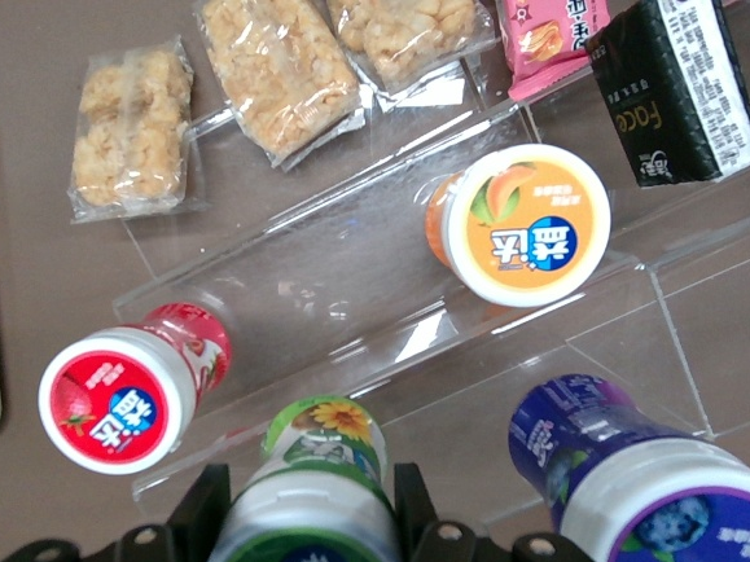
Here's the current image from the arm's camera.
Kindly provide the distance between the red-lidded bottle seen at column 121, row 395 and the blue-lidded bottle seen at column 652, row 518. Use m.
Around 0.168 metres, point to point.

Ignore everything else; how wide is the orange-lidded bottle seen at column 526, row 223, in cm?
Approximately 5.5 centimetres.

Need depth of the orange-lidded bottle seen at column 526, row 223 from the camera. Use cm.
The depth is 16.4 centimetres.

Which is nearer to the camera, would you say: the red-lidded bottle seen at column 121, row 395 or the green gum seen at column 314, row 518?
I'd say the green gum.

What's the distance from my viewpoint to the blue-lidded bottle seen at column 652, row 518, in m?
0.115 metres, roughly.

